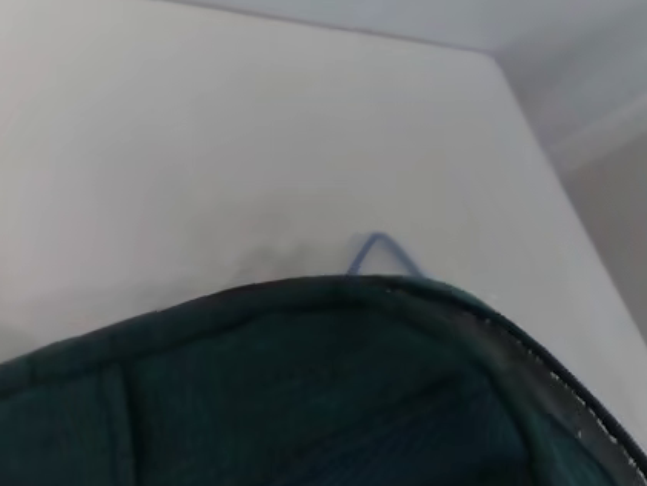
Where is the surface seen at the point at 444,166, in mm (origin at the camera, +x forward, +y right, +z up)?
(708, 92, 58)

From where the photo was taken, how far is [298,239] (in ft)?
1.760

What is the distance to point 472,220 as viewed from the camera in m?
0.704

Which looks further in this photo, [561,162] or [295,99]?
[561,162]

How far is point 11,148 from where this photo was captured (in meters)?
0.412

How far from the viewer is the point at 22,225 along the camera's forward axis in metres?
0.399

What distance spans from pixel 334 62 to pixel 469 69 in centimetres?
20.9

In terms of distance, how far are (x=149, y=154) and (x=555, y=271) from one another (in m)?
0.414

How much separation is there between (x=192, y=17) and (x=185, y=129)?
0.086m

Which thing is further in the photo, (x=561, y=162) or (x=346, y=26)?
(x=561, y=162)

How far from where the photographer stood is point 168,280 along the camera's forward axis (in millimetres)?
447

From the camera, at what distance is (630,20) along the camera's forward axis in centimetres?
95.2

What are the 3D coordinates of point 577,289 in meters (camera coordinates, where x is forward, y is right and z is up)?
(0.787, 0.214, -0.040)

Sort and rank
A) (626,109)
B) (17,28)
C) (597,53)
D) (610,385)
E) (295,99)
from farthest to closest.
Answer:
1. (626,109)
2. (597,53)
3. (610,385)
4. (295,99)
5. (17,28)

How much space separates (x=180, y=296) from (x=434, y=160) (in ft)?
1.005

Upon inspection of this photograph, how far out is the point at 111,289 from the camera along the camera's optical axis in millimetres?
420

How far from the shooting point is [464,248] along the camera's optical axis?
677 millimetres

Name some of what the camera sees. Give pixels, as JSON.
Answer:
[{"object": "bag", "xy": [248, 457]}]
